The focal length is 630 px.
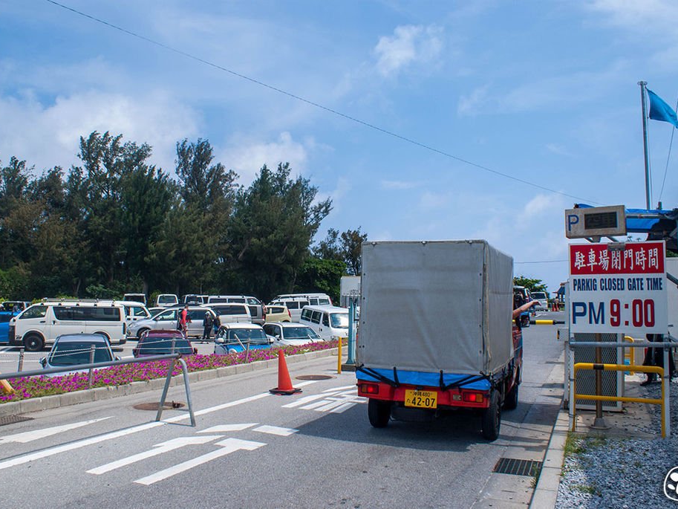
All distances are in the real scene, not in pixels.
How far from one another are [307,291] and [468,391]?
52.8 metres

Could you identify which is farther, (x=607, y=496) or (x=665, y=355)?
(x=665, y=355)

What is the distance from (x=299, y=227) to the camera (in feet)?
191

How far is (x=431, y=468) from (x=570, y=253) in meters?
4.19

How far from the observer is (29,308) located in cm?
2609

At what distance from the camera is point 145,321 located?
1269 inches

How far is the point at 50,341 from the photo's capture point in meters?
25.8

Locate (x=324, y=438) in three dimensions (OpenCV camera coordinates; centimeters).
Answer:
(-20, 261, 894)

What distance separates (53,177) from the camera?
2737 inches

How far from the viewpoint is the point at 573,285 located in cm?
954

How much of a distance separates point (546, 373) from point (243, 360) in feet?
28.6

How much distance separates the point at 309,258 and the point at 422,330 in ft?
174

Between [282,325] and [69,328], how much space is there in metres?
9.45

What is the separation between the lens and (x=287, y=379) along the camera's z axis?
13109 millimetres

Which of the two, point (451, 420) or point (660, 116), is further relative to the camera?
point (660, 116)

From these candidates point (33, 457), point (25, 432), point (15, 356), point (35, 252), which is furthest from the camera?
point (35, 252)

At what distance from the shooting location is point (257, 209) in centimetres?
5888

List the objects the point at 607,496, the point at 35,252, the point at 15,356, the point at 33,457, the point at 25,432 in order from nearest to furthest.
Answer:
the point at 607,496 < the point at 33,457 < the point at 25,432 < the point at 15,356 < the point at 35,252

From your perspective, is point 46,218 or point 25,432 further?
point 46,218

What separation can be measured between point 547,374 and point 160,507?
47.2 feet

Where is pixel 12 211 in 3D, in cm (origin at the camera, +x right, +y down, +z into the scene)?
(-3150, -416, 6057)

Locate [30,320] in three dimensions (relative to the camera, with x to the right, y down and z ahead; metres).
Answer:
(-12.64, 2.71, 25.65)

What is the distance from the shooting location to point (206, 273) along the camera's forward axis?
55.1m
